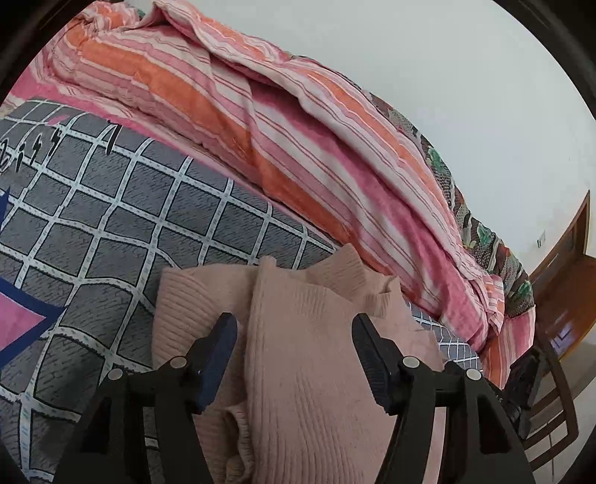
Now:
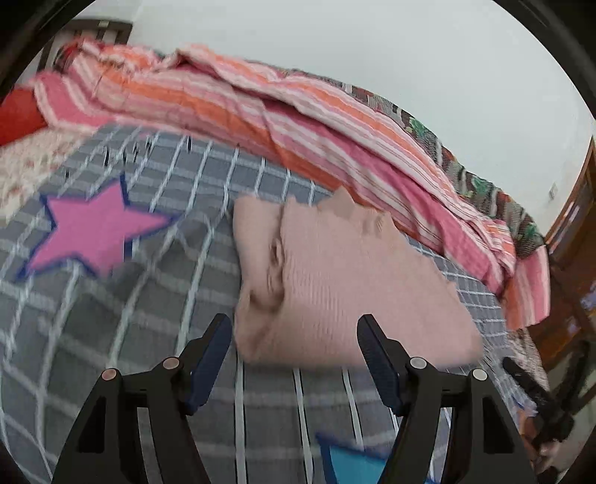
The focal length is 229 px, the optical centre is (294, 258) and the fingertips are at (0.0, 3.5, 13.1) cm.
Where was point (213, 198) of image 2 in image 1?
[129, 251]
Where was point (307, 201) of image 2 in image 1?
[292, 261]
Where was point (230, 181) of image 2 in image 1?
[166, 216]
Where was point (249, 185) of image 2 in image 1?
[198, 228]
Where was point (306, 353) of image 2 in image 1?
out of view
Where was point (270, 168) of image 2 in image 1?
[240, 197]
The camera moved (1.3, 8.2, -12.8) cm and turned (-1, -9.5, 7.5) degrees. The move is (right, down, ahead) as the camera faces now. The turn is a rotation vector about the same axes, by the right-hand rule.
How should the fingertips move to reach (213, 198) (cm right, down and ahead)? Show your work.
Same point in image 1: (129, 251)
Lens distortion: too large to triangulate
Depth: about 25.4 cm
Right of the camera: about -9.7 cm
Down from the camera: about -7.2 cm
Offset = (right, down, depth) - fingertips = (-9.7, -7.2, 25.4) - (0.0, 3.5, 13.1) = (-9.7, -10.7, 12.3) cm
Would closing now pinch that exact spot? no
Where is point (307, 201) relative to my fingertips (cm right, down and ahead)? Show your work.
Same point in image 1: (292, 261)
Lens distortion: small
Without the rotation = (292, 261) rotated by (1, 9.5, -7.5) degrees = (330, 255)
Disparity in y = 255 - 201 = 54 px
Pixels from centre = 255 - 258 = -3 px
Depth = (focal length * move down - pixels from centre * move ahead) / disparity = (229 * 8.2 - (-3) * (-12.8)) / 54 = (1877.8 - 38.4) / 54 = 1839.4 / 54 = 34.1 cm
Right of the camera: about 1.9 cm
Down from the camera: about -8.7 cm
Offset = (right, down, depth) - fingertips = (1.9, -8.7, 34.1) - (0.0, 3.5, 13.1) = (1.9, -12.2, 21.0) cm
Would closing now pinch that exact spot? no
